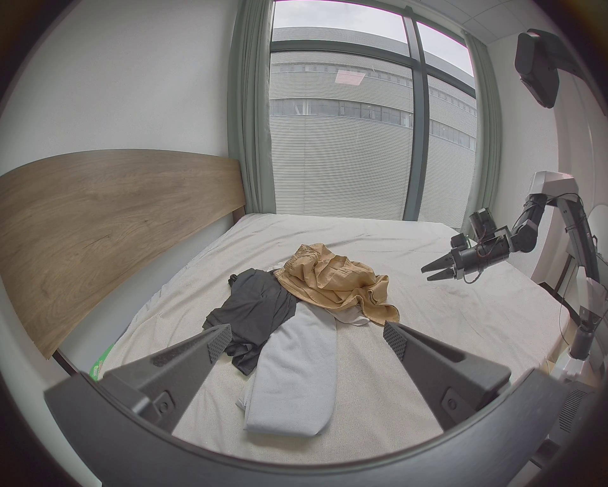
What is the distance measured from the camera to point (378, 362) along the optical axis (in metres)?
0.292

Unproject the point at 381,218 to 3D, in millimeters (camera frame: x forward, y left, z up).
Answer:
(1565, -793, 252)

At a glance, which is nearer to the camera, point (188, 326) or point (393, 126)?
point (188, 326)

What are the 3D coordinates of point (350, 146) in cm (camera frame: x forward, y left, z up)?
(132.5, -42.5, 87.2)

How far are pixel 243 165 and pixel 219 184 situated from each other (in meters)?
0.398

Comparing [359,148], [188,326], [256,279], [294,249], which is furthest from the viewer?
[359,148]

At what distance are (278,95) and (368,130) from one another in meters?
0.878

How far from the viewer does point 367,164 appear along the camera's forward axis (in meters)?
1.378

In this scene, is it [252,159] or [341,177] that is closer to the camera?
[252,159]

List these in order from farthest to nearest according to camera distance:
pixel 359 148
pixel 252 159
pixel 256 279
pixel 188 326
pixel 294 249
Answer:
pixel 359 148 > pixel 252 159 > pixel 294 249 > pixel 256 279 > pixel 188 326

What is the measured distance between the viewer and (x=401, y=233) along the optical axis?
104.7 cm

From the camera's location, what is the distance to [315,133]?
128.9cm

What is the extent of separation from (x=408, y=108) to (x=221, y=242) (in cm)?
200.2

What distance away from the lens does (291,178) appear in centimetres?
143.1

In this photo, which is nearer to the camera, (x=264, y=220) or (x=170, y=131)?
(x=170, y=131)

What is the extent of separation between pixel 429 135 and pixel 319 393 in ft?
6.500

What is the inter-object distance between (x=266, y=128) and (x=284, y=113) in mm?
294

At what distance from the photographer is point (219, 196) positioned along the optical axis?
3.171 ft

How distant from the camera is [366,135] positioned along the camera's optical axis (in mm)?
1280

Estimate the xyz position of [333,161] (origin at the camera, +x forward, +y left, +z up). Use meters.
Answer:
(1.376, -0.270, 0.741)

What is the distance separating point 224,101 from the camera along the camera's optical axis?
986 millimetres

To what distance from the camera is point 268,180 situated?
1311 millimetres

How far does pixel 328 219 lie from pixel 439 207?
125.2cm
